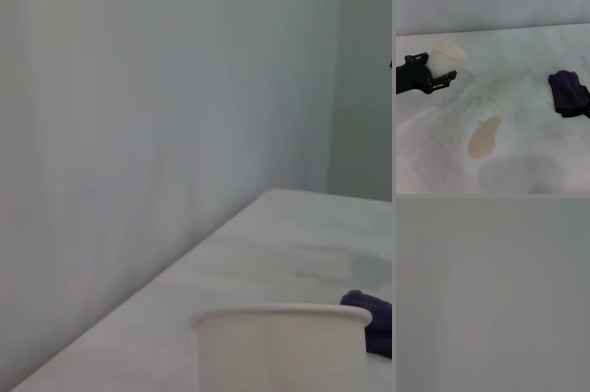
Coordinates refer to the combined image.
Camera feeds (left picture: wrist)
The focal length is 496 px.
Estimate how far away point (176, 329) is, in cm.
47.3
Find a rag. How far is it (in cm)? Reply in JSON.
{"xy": [383, 327], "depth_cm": 42.5}
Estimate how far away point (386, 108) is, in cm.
105.9
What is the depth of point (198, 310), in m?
0.500
